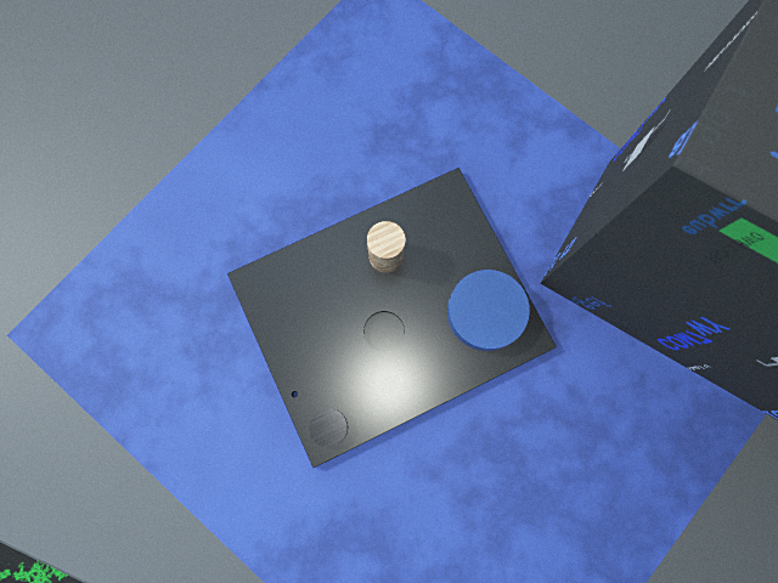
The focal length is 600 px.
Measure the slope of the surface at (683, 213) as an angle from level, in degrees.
90 deg.
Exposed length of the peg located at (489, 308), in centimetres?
1.3 centimetres.
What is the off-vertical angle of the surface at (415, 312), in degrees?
90 deg.
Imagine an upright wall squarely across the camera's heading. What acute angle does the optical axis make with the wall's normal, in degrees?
78 deg.
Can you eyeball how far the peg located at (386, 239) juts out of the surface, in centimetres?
3.5 centimetres.
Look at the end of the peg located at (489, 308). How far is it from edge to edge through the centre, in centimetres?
4.8 centimetres.
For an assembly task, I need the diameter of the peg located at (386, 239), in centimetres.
2.2 centimetres.
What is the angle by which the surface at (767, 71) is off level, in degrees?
0 deg.
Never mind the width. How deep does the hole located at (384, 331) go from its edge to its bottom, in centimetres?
0.4 centimetres.
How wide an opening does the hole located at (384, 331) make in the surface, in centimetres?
2.5 centimetres.
